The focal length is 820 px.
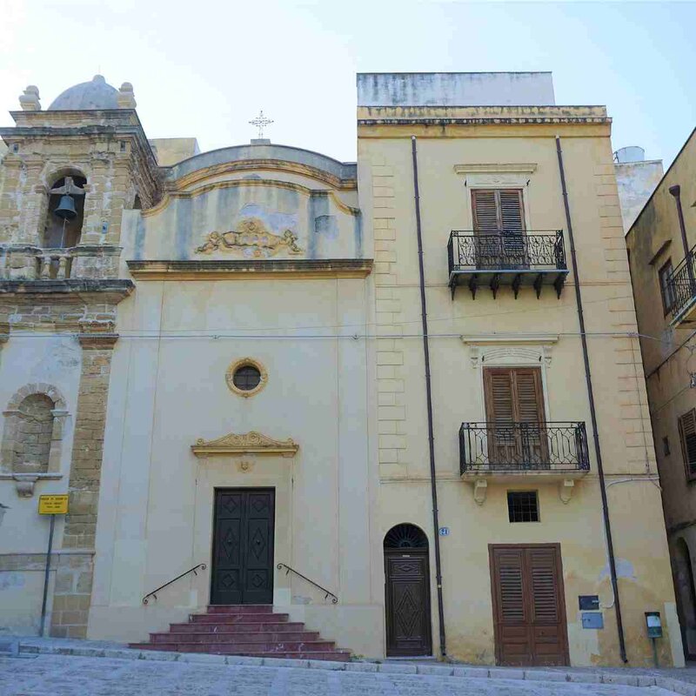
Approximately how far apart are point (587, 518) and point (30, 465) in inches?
480

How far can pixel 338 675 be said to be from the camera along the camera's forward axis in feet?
43.7

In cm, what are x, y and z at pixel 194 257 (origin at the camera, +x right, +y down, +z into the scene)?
(-367, -217, 1952)

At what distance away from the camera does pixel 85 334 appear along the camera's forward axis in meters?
18.8

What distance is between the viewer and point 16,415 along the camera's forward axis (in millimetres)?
18328

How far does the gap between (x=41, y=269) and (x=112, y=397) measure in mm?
3780

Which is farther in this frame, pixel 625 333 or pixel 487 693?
pixel 625 333

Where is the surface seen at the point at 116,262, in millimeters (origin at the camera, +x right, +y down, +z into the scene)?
(-5508, -2036, 19422)

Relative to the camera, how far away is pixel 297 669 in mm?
13773

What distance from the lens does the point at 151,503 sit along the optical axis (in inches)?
693

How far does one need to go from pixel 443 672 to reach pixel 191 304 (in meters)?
9.89

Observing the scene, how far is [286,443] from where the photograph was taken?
58.9ft

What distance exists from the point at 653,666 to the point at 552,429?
201 inches

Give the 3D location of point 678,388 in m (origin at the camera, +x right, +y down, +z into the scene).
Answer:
(7.87, 0.96, 19.48)

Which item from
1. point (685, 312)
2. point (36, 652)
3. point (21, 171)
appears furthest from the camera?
point (21, 171)

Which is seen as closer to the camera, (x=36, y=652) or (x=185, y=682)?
(x=185, y=682)

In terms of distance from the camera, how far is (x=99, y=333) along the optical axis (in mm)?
18812

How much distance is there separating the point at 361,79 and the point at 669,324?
10.2 metres

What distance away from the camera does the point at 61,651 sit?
563 inches

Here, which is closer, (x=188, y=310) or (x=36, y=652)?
(x=36, y=652)

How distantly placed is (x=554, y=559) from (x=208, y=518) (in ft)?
24.3

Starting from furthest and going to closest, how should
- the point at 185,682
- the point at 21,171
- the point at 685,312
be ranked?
the point at 21,171
the point at 685,312
the point at 185,682

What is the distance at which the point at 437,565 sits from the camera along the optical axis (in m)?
17.0
